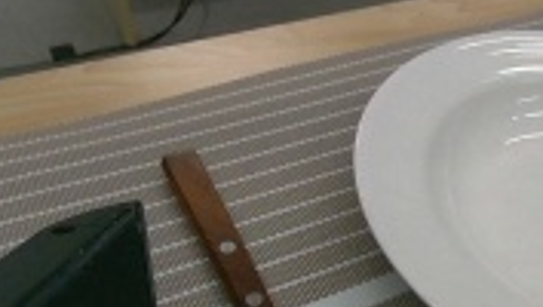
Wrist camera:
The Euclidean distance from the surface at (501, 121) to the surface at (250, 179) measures 4.9 inches.
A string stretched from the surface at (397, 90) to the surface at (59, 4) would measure 69.0 inches.
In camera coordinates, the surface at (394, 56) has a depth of 15.1 inches.
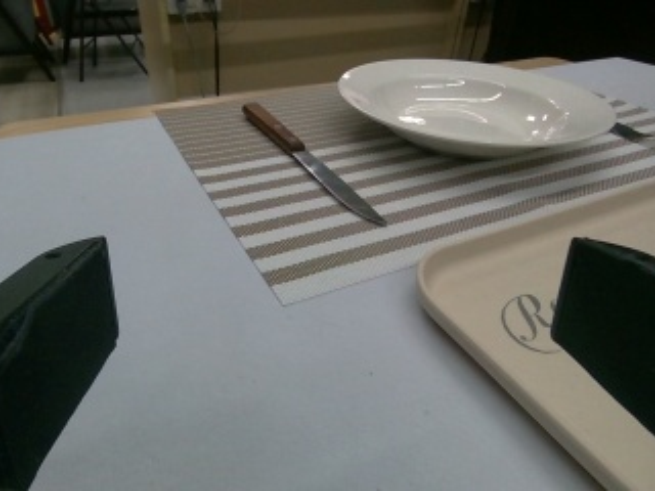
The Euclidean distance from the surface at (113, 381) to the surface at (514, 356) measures 6.4 inches.
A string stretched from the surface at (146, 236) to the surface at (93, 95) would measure 111.4 inches.
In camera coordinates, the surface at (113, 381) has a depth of 6.6 inches.
